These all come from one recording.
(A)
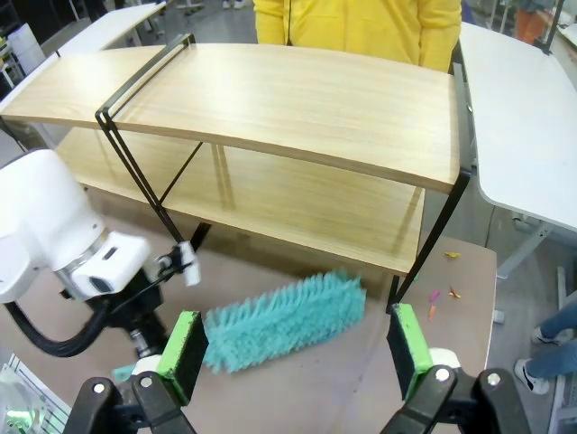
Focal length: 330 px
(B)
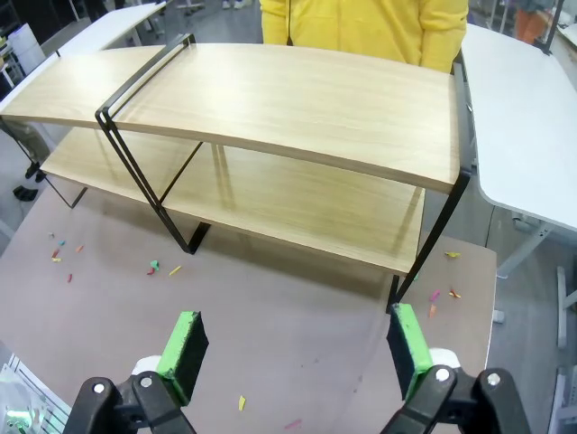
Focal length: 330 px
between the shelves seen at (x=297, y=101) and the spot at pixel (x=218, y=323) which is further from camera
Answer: the spot at pixel (x=218, y=323)
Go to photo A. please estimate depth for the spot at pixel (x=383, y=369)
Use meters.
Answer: approximately 0.495 metres
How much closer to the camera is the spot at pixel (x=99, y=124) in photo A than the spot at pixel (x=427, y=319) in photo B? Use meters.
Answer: 0.183 metres
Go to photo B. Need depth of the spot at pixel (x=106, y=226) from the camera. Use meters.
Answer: approximately 0.697 metres
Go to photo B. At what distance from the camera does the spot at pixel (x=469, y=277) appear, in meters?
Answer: approximately 0.572 metres
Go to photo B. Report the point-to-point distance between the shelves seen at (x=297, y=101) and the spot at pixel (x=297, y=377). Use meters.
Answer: approximately 0.419 metres
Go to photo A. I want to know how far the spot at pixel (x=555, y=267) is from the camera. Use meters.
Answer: approximately 1.260 metres
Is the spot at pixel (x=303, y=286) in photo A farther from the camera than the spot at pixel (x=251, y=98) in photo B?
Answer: yes
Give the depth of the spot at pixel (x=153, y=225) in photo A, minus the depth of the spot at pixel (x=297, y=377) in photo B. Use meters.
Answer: 0.189 metres
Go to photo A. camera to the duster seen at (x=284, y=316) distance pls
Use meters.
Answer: approximately 0.483 metres
